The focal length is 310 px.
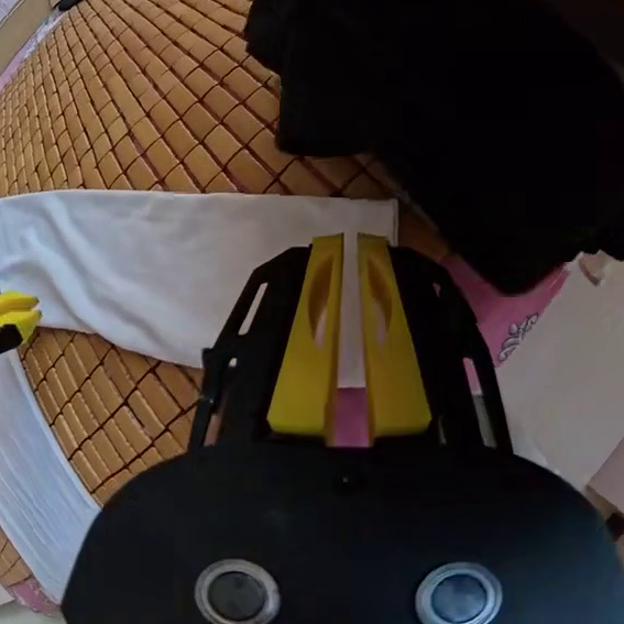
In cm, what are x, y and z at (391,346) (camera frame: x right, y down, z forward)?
(2.0, 0.9, 7.7)

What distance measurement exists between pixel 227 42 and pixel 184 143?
11.3cm

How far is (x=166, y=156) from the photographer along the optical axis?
213 mm

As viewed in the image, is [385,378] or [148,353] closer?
[385,378]

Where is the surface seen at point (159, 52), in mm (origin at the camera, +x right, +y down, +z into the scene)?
(-173, -254, 227)

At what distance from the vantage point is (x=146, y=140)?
0.719 feet

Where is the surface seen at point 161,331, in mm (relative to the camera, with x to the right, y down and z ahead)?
(-103, 17, 203)

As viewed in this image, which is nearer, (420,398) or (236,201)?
(420,398)

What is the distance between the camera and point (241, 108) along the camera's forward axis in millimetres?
199

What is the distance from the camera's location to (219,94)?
0.204m

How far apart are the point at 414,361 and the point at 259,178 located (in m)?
0.169

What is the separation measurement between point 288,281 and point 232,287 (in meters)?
0.109

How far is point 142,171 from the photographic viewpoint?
218 millimetres

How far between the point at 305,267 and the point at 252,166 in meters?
0.133

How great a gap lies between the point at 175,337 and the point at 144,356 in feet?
0.123

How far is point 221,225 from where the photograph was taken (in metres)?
0.197

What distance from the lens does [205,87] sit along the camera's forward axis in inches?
8.19

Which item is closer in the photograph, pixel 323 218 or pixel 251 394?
pixel 251 394

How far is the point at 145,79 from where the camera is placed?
0.745 ft

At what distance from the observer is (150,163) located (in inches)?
8.54

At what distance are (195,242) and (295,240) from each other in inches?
2.81
